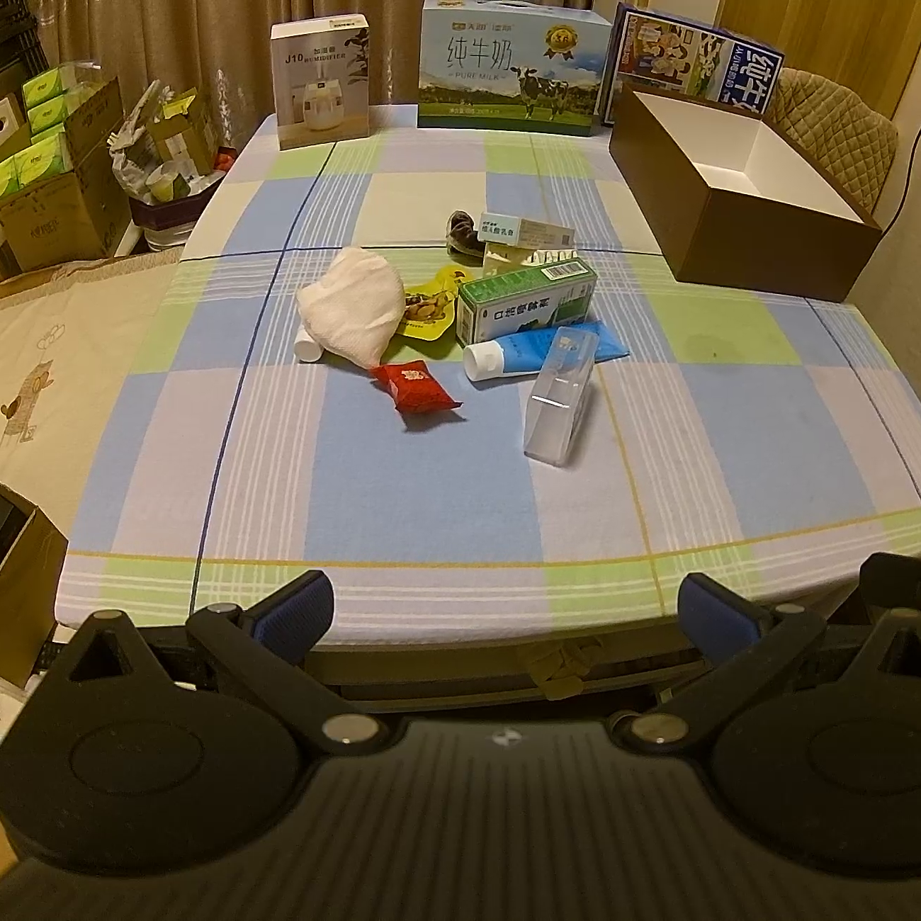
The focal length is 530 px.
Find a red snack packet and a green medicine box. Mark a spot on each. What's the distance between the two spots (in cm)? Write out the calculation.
Red snack packet: pixel (418, 386), depth ≈ 35.8 cm
Green medicine box: pixel (527, 298), depth ≈ 39.3 cm
Offset across the image ≈ 10.5 cm
Depth offset = 39.3 − 35.8 = 3.5 cm
Distance = √(offset across the image² + depth offset²) = √(10.5² + 3.5²) = 11.1 cm
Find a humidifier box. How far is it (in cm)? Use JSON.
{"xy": [320, 81], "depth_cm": 55.5}
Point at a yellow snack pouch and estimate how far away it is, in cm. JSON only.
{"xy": [429, 307], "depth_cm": 41.6}
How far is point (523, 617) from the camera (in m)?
0.30
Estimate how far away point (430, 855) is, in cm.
4.0
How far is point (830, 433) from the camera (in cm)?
41.3
